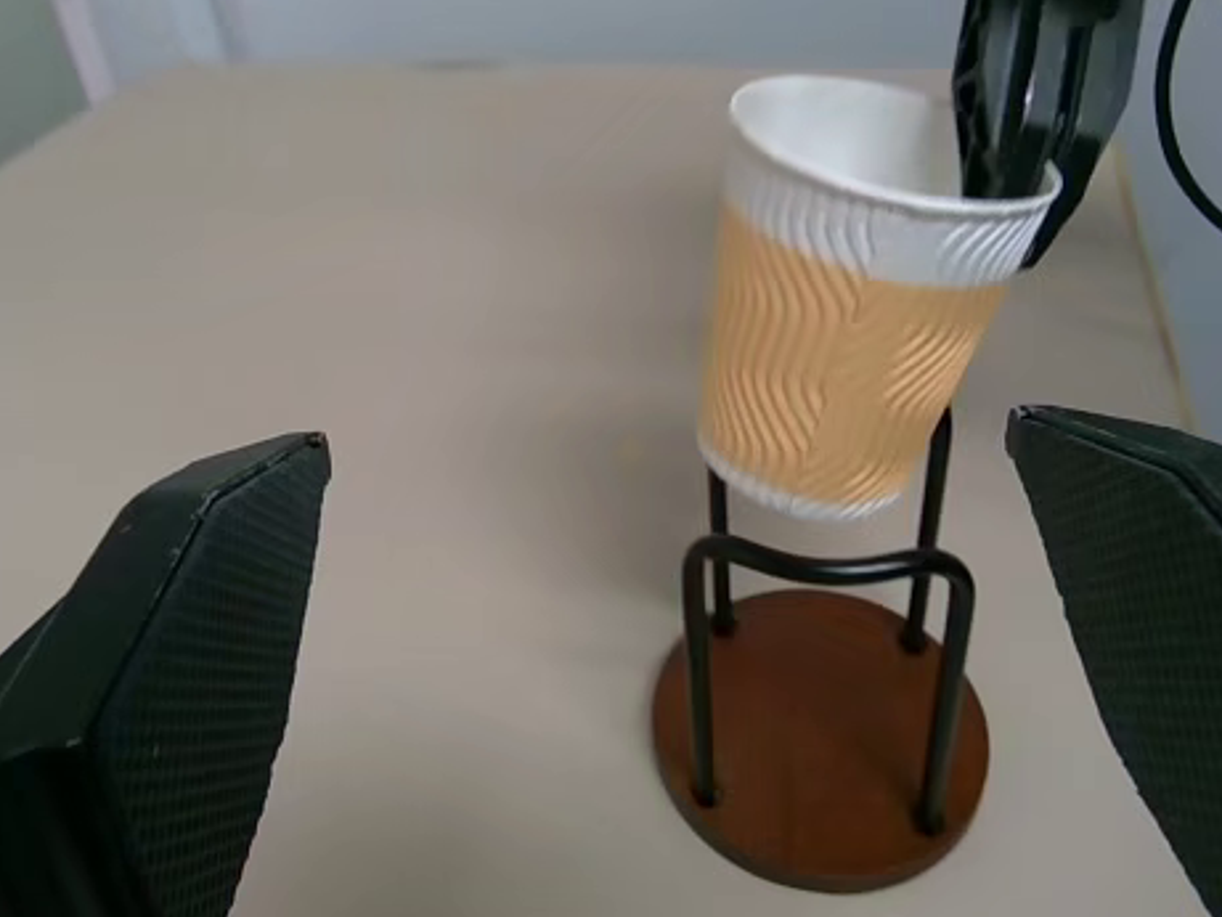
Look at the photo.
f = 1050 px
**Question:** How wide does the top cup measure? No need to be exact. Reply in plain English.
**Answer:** The span of the top cup from edge to edge is 0.06 meters.

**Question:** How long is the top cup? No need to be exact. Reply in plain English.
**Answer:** The physical length of the top cup comes to roughly 0.11 meters.

